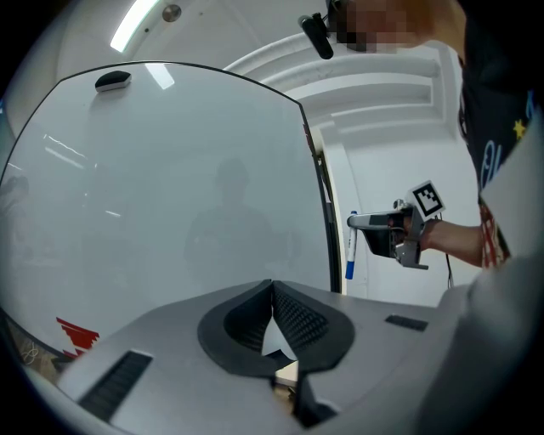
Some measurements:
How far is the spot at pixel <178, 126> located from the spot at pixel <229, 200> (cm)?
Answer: about 22.0 cm
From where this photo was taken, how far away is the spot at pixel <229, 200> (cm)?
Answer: about 25.2 cm
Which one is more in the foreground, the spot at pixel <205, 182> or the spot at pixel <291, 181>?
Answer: the spot at pixel <205, 182>
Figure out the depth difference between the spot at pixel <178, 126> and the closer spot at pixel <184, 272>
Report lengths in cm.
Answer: about 2.9 cm
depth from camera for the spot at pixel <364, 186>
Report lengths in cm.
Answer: about 61.0 cm
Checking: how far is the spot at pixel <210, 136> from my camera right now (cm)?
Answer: about 25.3 cm
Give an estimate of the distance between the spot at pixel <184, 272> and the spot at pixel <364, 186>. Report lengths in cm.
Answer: about 82.9 cm
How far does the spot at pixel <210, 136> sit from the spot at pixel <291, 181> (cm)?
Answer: about 23.8 cm
